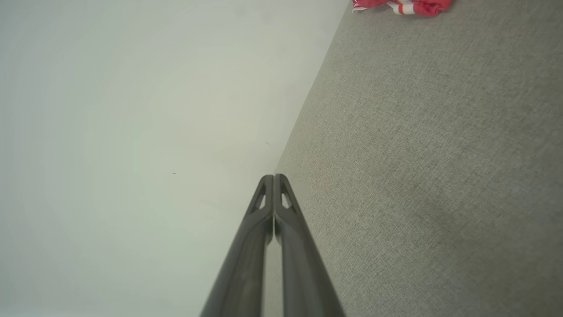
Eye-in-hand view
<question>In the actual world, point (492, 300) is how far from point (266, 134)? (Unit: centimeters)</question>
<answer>56.0 cm</answer>
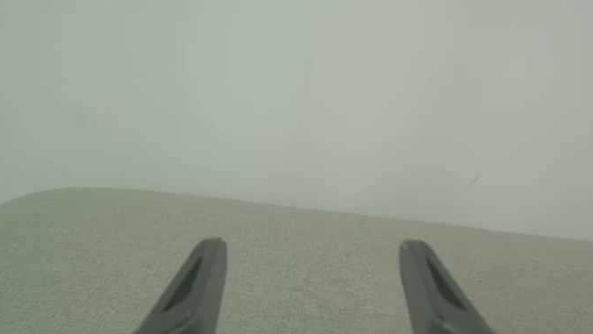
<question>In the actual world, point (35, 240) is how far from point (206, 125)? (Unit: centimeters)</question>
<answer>30.1 cm</answer>
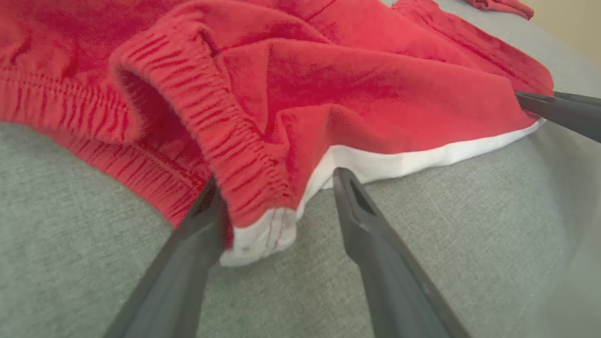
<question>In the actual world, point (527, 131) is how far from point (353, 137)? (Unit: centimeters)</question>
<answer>16.1 cm</answer>
